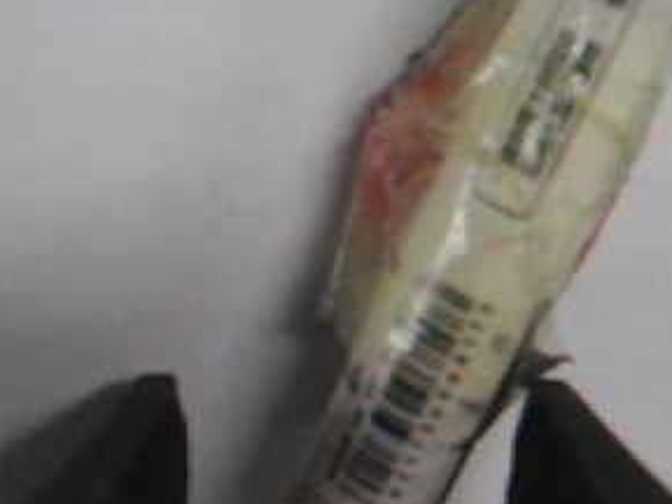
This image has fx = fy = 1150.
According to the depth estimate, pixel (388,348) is 11 centimetres from the camera.
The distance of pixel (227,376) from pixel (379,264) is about 3 centimetres.
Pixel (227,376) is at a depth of 13 centimetres.
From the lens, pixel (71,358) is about 13 centimetres away.
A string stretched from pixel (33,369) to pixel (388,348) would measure 4 centimetres.
